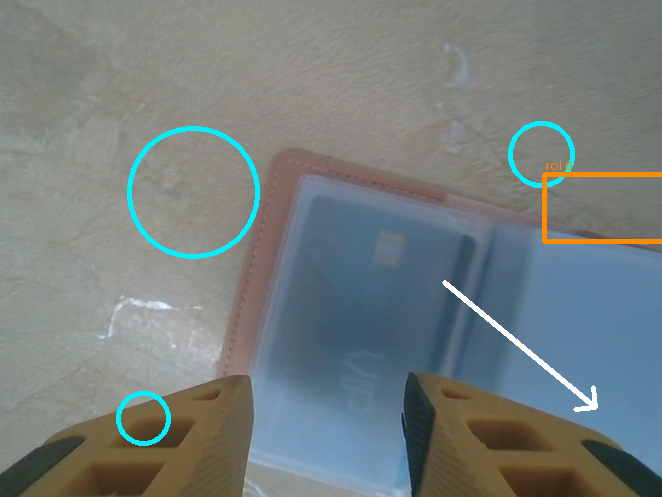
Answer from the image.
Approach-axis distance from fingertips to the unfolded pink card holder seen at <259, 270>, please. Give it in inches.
2.1
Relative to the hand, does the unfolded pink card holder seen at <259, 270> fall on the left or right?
left
